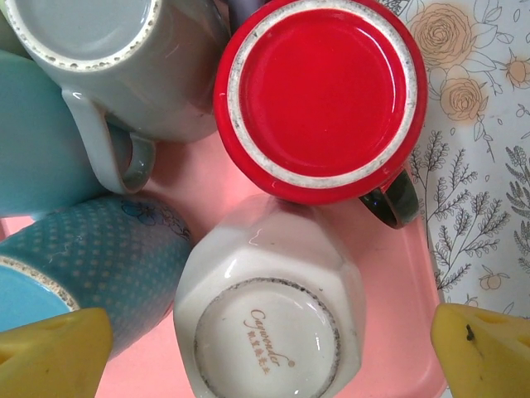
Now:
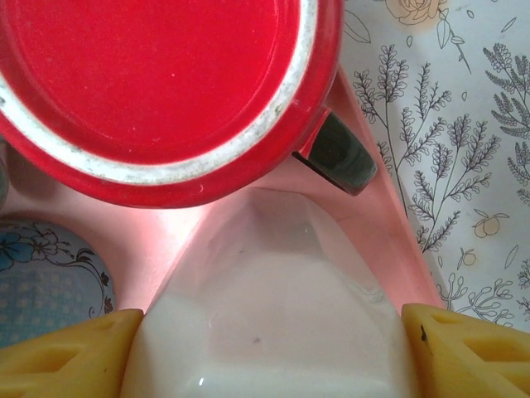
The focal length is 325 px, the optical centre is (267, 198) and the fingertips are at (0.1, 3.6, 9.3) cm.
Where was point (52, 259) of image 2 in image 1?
[172, 227]
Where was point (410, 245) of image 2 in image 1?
[429, 281]
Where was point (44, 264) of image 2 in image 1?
[168, 229]
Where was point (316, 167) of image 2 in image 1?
[386, 201]
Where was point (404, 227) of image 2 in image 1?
[426, 266]
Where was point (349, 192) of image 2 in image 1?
[397, 225]
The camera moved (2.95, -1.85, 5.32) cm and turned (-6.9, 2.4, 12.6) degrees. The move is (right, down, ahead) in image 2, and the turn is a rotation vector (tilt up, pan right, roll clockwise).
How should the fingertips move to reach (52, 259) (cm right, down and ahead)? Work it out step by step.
Match in image 1: (172, 227)
Lens distortion: small
Without the rotation = (172, 227) rotated by (6.9, -2.4, -12.6) degrees = (162, 210)
Parallax in x = 162 − 52 = 110 px
Pixels from centre = 162 − 267 = -105 px
Depth = (focal length × move right − pixels from centre × move ahead) / parallax = (325 × 2.95 − (-105) × 5.32) / 110 = (958.75 − (-558.6)) / 110 = 1517.35 / 110 = 13.8 cm
Right of the camera ≈ -9.3 cm
Down from the camera ≈ 2.6 cm
From the fingertips = (right, down, depth) − fingertips = (-9.3, 2.6, 13.8) − (0.1, 3.6, 9.3) = (-9.4, -1.0, 4.5) cm
Between the fingers? no
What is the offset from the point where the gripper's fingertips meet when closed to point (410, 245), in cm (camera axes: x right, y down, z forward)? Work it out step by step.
Match in image 1: (429, 281)
Lens distortion: small
Without the rotation = (429, 281) rotated by (6.9, -2.4, -12.6) degrees = (419, 205)
Parallax in y = 205 − 245 = -40 px
Pixels from centre = 205 − 198 = 7 px
Depth = (focal length × move down − pixels from centre × move ahead) / parallax = (325 × (-1.85) − 7 × 5.32) / (-40) = (-601.25 − 37.24) / (-40) = -638.49 / (-40) = 16.0 cm
Right of the camera = (x − centre x) × depth / focal length = (410 − 267) × 16.0 / 325 = 7.0 cm
Down from the camera = (y − centre y) × depth / focal length = (245 − 198) × 16.0 / 325 = 2.3 cm
From the fingertips = (right, down, depth) − fingertips = (7.0, 2.3, 16.0) − (0.1, 3.6, 9.3) = (6.9, -1.3, 6.7) cm
Between the fingers? no
